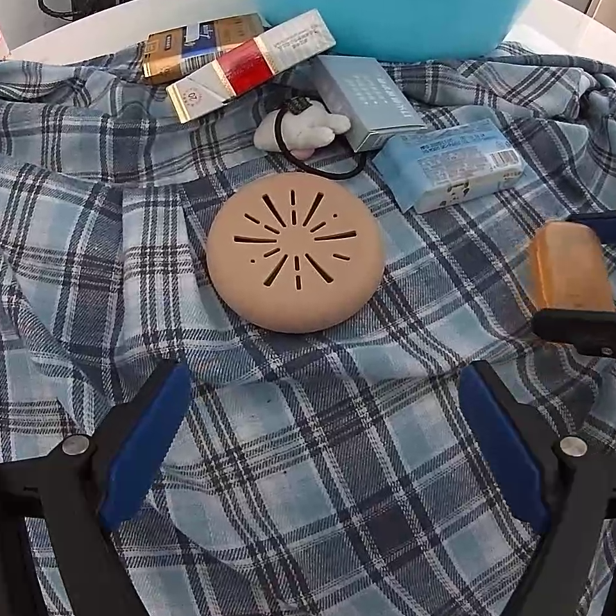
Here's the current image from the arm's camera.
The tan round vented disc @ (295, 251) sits 17.5 cm from the camera.
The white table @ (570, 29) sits 36.5 cm from the camera.
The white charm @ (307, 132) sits 19.9 cm from the camera.
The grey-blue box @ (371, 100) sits 20.6 cm from the camera.
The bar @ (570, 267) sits 16.9 cm from the camera.
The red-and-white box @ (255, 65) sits 18.0 cm from the camera.
